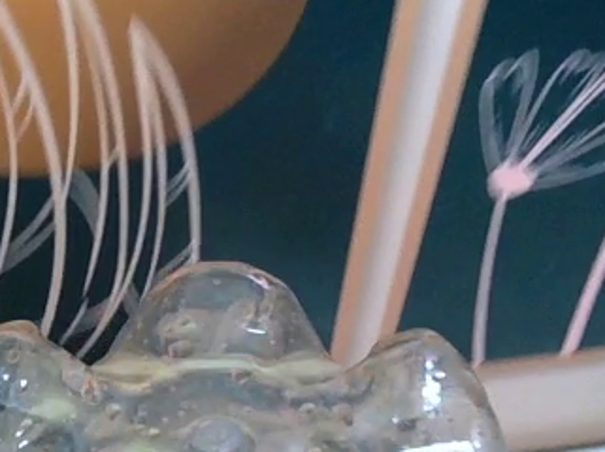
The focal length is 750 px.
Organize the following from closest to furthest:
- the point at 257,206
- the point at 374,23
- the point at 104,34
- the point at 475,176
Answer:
1. the point at 104,34
2. the point at 374,23
3. the point at 257,206
4. the point at 475,176

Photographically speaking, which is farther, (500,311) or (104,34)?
(500,311)

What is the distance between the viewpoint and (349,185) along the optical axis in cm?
41.4

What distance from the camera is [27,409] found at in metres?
0.086

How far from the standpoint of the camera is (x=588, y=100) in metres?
0.422

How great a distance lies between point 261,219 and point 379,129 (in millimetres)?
78

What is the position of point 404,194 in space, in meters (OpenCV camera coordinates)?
(0.055, -0.017, 0.429)

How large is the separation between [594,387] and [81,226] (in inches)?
16.91

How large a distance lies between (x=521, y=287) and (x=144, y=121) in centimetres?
28.0

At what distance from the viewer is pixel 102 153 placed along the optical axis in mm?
359

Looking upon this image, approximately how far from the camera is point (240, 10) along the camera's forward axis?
335 millimetres

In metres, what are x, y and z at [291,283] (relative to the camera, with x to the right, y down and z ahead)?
(-0.007, 0.035, 0.449)

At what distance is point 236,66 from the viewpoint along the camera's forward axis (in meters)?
0.351

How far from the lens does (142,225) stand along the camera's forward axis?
392 millimetres

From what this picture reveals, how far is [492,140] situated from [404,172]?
0.164 ft

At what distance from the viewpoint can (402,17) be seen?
35.9 cm

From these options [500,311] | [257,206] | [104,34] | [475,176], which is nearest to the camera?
[104,34]

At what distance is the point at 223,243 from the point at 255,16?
0.129m

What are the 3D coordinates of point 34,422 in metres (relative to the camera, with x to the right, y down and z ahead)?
(-0.032, 0.024, 0.085)

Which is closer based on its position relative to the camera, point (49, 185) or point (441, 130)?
point (49, 185)

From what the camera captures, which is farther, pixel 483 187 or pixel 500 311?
pixel 500 311

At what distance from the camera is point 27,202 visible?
1.192ft

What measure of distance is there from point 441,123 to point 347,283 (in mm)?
114
